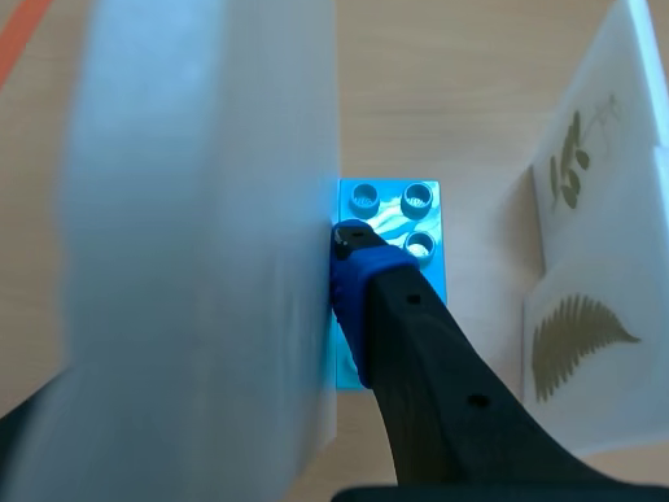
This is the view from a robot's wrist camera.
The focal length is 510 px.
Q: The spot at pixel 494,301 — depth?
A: about 22 centimetres
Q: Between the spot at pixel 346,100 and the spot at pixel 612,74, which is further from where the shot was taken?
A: the spot at pixel 346,100
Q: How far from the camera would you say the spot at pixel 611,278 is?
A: about 14 centimetres
